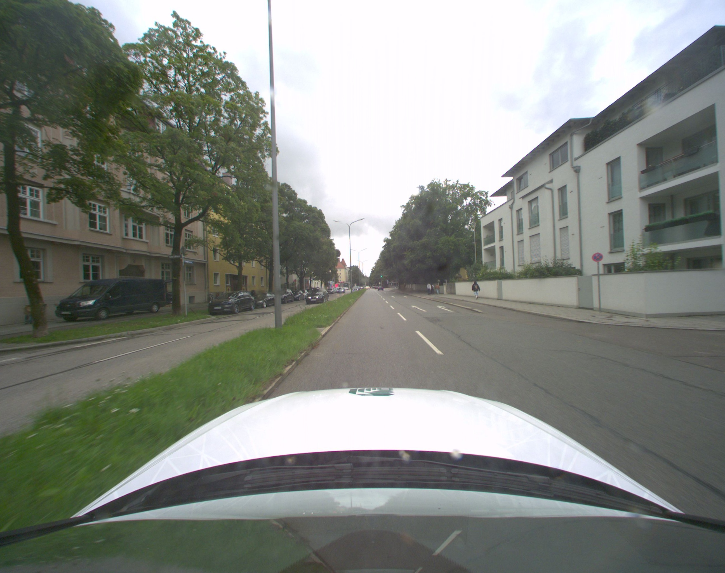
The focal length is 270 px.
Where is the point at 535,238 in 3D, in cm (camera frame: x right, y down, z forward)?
(1362, -371, 2204)

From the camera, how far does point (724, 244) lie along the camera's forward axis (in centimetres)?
1066

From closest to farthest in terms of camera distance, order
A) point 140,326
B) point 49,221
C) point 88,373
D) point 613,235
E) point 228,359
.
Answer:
point 228,359 < point 88,373 < point 140,326 < point 613,235 < point 49,221

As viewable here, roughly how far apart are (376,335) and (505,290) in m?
16.5

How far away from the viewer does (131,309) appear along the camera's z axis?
17598 mm

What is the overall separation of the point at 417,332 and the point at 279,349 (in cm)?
484

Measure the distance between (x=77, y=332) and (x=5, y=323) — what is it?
7.62 meters

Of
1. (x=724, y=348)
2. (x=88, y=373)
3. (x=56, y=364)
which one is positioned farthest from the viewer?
(x=56, y=364)

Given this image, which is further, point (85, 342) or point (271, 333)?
point (85, 342)

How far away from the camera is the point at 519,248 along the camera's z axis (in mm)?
25245

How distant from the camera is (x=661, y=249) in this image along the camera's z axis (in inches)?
510

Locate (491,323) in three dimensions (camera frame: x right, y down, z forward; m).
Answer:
(4.89, 1.48, 10.71)

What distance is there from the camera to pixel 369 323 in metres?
11.2

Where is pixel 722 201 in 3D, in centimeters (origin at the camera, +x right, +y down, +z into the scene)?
(1393, -323, 1064)

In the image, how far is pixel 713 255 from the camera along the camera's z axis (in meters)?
12.3

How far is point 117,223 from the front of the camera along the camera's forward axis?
20576 mm

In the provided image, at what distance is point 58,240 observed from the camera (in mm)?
16662

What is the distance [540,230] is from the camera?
2124 centimetres

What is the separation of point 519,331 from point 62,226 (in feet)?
86.2

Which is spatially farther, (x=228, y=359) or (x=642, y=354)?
(x=642, y=354)

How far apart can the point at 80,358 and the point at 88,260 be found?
19410 mm

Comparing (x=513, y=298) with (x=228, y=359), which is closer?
(x=228, y=359)

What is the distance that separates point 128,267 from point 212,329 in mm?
17629
